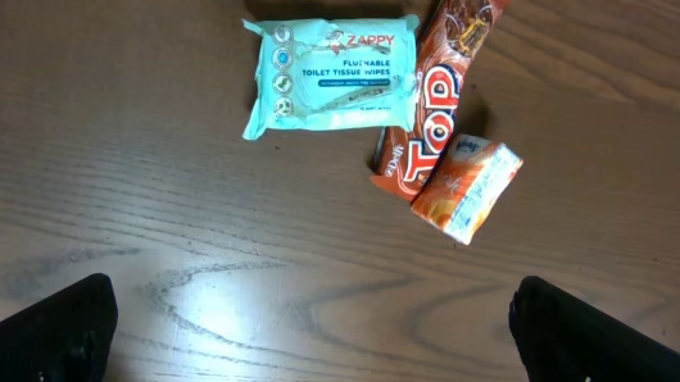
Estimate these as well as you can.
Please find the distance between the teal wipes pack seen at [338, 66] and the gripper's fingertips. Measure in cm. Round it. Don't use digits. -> Twenty centimetres
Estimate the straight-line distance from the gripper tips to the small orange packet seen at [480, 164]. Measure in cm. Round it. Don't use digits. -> Twenty-two centimetres
